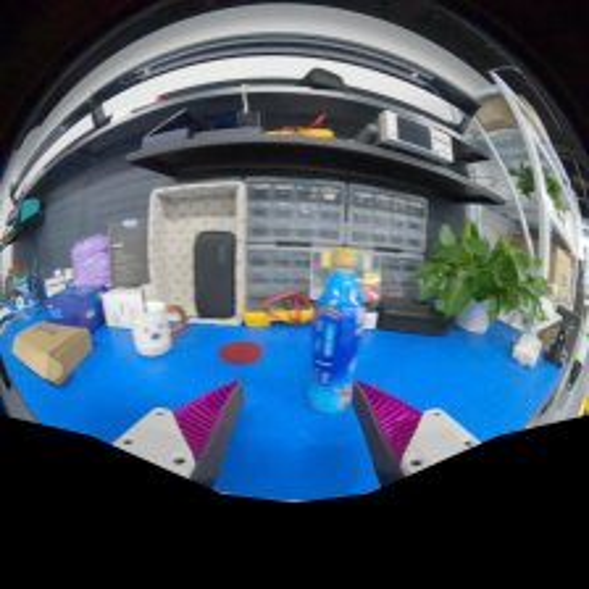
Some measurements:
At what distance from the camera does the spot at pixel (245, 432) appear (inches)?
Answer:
10.0 in
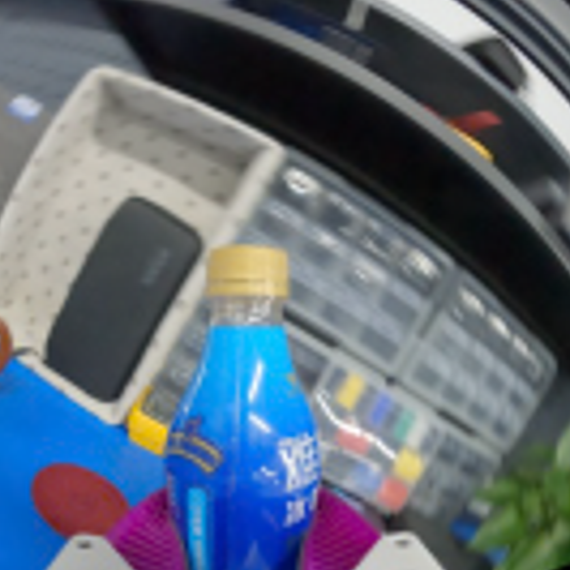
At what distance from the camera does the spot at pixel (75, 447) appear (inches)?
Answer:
11.2 in
